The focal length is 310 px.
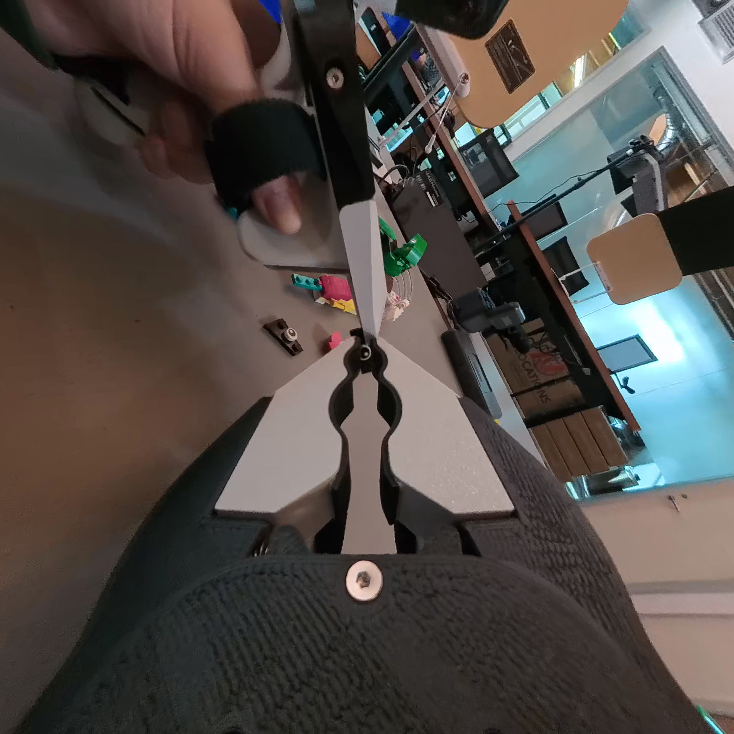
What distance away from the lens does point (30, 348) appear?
0.10 meters

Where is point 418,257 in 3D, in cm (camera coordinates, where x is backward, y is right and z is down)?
(-30.6, 5.1, -10.8)

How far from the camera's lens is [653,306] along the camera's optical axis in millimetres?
2950

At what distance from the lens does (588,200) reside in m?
3.10

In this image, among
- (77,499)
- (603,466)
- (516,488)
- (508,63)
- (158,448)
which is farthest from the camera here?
(603,466)

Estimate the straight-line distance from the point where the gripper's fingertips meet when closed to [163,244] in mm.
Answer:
113

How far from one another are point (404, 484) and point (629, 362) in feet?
8.39

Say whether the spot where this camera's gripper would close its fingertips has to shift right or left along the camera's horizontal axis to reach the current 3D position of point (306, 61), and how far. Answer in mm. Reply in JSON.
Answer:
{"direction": "left", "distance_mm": 20}

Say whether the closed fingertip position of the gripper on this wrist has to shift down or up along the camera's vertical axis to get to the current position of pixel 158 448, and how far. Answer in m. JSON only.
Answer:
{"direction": "down", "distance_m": 0.044}

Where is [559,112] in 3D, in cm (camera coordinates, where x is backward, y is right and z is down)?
(-308.5, 192.8, -255.2)

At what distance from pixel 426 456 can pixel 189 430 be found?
4.04 inches

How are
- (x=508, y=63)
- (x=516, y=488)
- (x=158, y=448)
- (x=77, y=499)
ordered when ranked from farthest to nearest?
(x=508, y=63), (x=158, y=448), (x=77, y=499), (x=516, y=488)

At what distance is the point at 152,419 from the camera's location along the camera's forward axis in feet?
0.39

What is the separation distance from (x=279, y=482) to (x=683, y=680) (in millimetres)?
5500

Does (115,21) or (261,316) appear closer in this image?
(115,21)

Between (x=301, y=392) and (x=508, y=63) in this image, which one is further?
(x=508, y=63)

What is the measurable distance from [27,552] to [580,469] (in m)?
4.33

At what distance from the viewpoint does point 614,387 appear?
1368mm

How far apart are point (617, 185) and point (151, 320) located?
6.516 feet

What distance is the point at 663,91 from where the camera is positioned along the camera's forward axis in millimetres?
2789

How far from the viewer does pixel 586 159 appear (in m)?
3.11

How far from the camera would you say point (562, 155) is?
3.20 meters

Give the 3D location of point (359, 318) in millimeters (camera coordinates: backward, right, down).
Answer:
(-148, -3, -23)

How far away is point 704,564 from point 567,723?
4.75 m

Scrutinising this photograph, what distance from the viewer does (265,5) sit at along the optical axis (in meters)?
0.28

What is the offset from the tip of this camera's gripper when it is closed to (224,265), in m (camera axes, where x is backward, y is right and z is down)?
(-0.027, -0.083, -0.046)
